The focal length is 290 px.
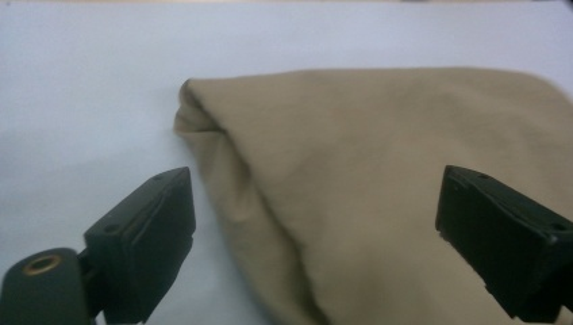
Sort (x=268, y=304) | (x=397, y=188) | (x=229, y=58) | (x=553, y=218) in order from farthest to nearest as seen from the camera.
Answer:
(x=229, y=58), (x=397, y=188), (x=268, y=304), (x=553, y=218)

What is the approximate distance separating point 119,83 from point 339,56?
14.2 centimetres

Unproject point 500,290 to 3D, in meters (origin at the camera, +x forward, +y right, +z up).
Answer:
(0.069, 0.051, -0.030)

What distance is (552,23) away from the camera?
0.34 metres

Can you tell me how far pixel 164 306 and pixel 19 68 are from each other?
5.25 inches

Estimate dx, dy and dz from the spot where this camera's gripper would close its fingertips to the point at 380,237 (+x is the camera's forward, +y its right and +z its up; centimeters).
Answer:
(1.0, 3.0, -2.4)

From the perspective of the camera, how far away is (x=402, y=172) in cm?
15.5

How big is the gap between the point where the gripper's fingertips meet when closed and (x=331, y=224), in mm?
19

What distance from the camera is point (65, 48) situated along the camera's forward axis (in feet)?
0.50

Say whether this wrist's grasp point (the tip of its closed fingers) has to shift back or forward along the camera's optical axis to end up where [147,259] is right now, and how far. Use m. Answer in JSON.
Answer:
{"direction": "back", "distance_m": 0.047}

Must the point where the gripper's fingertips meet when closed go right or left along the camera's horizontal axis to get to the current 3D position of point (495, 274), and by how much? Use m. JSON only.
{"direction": "right", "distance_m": 0.041}

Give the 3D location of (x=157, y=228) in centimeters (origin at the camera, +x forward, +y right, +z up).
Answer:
(7.1, -3.2, -1.6)

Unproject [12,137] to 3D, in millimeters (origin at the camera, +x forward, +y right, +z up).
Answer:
(128, -120, 11)

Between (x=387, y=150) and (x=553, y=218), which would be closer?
(x=553, y=218)

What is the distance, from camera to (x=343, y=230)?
117 millimetres

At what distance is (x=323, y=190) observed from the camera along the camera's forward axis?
0.12 metres

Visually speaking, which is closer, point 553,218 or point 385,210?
point 553,218

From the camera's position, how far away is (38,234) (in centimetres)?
11.6

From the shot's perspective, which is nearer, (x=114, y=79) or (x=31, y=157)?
(x=31, y=157)

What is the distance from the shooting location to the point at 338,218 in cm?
11.9

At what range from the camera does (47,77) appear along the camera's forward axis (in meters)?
0.14

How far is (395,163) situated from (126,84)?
0.15m

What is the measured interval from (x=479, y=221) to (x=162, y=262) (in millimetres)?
82

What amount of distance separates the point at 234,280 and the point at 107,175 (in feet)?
0.24

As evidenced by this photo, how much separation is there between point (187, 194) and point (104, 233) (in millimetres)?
31

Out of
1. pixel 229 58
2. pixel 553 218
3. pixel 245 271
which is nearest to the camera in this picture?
pixel 553 218

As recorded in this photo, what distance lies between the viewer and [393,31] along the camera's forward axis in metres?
0.24
